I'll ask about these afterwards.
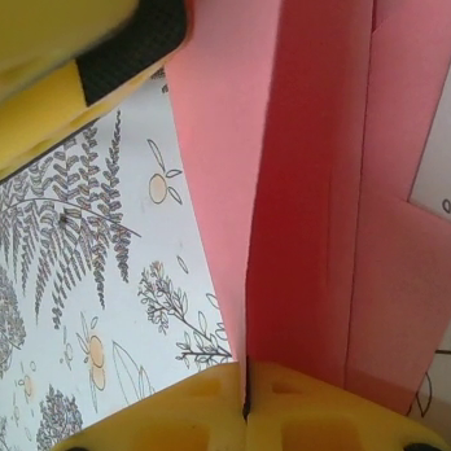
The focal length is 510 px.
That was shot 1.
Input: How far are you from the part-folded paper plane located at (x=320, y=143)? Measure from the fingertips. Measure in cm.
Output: Approximately 4.7 centimetres.
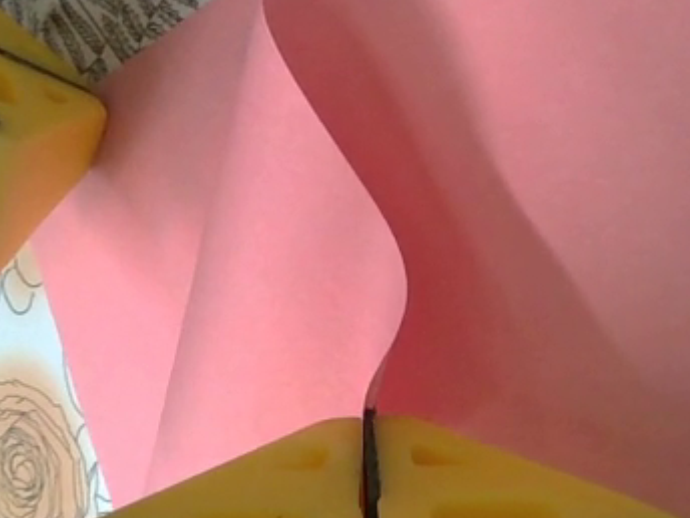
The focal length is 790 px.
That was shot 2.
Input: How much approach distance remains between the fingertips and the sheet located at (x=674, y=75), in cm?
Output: Still 1.8 centimetres.
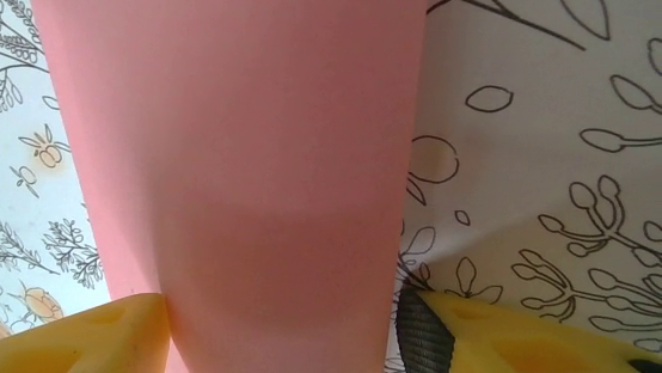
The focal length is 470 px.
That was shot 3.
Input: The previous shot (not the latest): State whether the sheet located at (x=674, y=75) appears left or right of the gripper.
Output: The answer is right.
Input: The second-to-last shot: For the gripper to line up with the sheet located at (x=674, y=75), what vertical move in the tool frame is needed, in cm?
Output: Shift 4.1 centimetres up to line up.
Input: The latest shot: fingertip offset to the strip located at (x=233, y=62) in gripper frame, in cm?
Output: Roughly 0.8 centimetres left, 5.4 centimetres up and 0.8 centimetres back.
